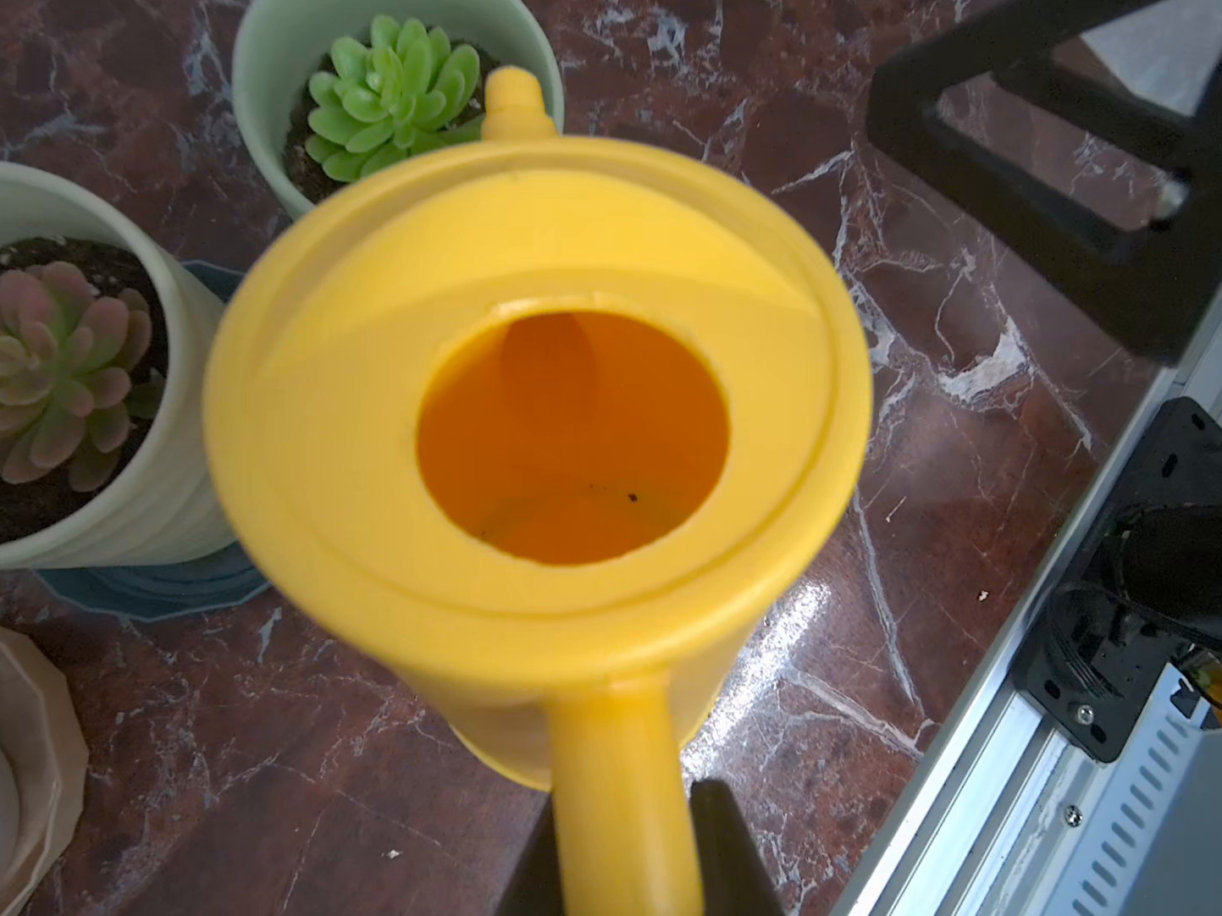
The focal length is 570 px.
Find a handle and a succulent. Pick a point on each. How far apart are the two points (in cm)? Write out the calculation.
Handle: at (627, 855), depth ≈ 5.5 cm
Succulent: at (396, 93), depth ≈ 18.7 cm
Offset in the image plane ≈ 17.4 cm
Depth offset = 18.7 - 5.5 = 13.2 cm
Distance = sqrt(offset in the image plane^2 + depth offset^2) = sqrt(17.4^2 + 13.2^2) = 21.8 cm
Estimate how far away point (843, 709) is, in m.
0.290
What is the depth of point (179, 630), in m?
0.238
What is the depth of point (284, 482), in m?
0.065
